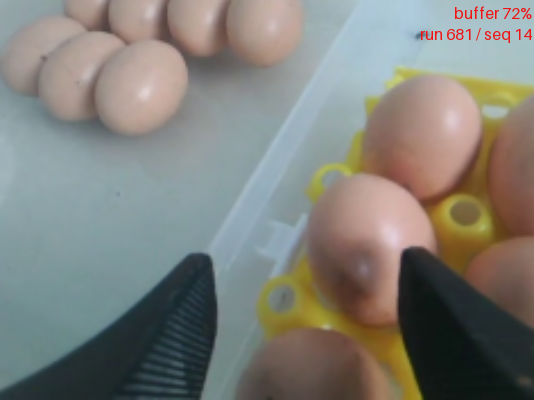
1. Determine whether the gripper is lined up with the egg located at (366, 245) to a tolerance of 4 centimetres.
yes
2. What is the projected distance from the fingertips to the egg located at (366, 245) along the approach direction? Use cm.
1.7
